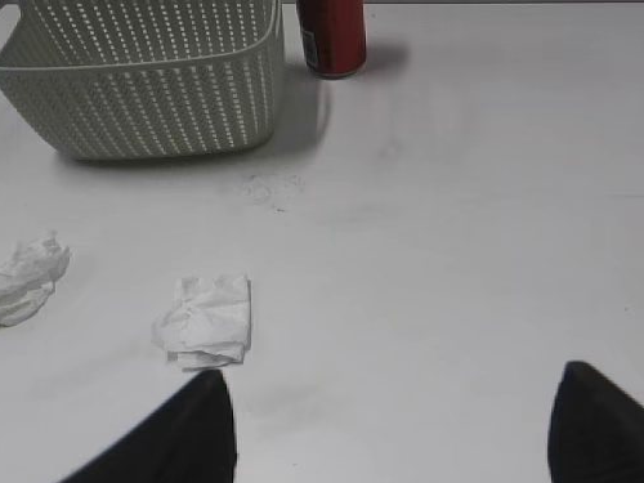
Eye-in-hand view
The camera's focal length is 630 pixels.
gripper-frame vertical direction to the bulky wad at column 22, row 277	down
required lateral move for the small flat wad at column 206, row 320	left
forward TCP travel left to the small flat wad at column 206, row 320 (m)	0.24
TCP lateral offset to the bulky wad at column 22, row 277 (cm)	23 to the left
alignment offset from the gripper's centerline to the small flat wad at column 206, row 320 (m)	0.11 to the left, then 0.10 down
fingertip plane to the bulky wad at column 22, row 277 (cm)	28
